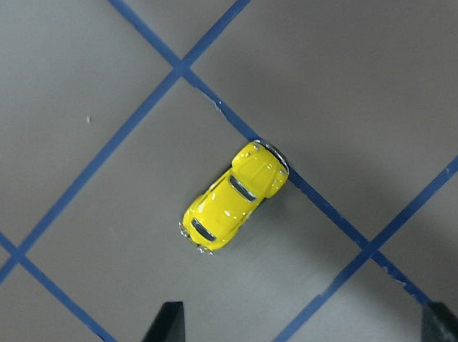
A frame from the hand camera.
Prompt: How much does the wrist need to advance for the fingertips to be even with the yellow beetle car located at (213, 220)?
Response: 0.148 m

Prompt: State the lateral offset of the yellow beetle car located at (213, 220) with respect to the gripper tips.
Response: Left by 0.058 m

